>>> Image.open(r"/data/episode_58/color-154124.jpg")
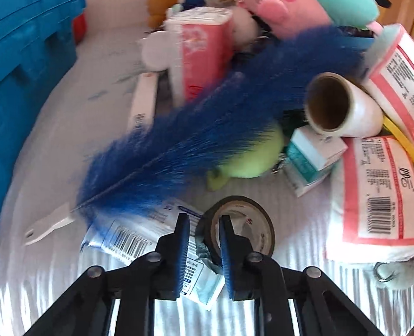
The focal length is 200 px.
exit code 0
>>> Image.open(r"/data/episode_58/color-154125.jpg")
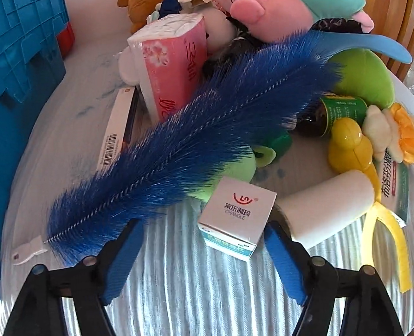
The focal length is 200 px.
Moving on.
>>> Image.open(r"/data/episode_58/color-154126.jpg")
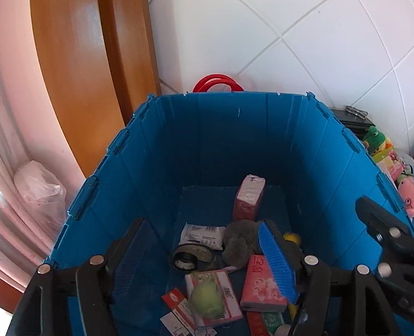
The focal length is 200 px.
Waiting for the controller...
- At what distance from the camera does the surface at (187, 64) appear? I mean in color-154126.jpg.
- 60.9 cm
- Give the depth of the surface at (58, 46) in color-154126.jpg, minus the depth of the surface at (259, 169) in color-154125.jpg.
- 21.0 cm
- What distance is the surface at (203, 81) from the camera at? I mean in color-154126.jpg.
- 60.7 cm
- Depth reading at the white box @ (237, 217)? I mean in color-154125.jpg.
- 10.4 cm
